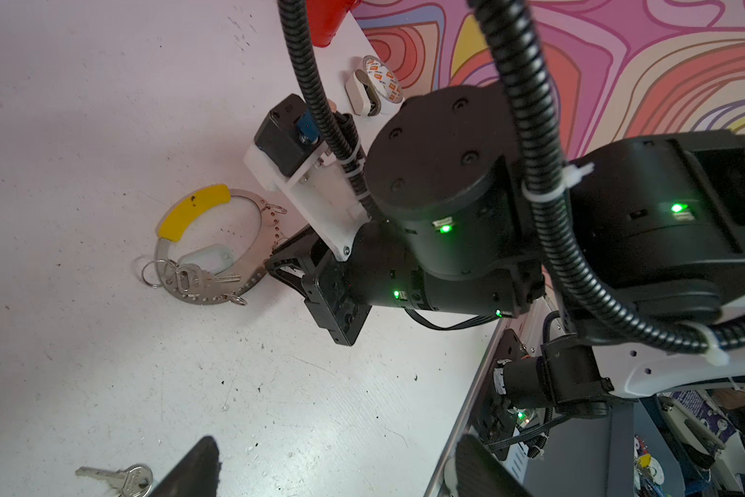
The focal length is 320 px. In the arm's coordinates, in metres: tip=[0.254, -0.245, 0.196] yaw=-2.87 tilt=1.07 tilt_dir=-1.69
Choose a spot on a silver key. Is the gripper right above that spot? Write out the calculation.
Silver key: at (131, 482)
Spot straight below the gripper: (185, 456)
Gap right in the image ~ -0.030 m
Gap up in the image ~ -0.014 m
Image right, in the arm's axes = (cos(yaw), sin(yaw)) = (cos(-2.87), sin(-2.87)) = (-0.963, -0.268)
Image up, in the arm's axes = (-sin(yaw), cos(yaw)) = (0.268, -0.963)
Move = gap right * image right + gap up * image up = -0.030 * (-0.963, -0.268) + (-0.014) * (0.268, -0.963) = (0.025, 0.022) m
Goal = tip + move = (0.254, -0.245) + (0.025, 0.022) = (0.279, -0.223) m
Length of the move = sqrt(0.025**2 + 0.022**2) = 0.033 m
Lined up (within 0.02 m)? 0.033 >= 0.02, so no
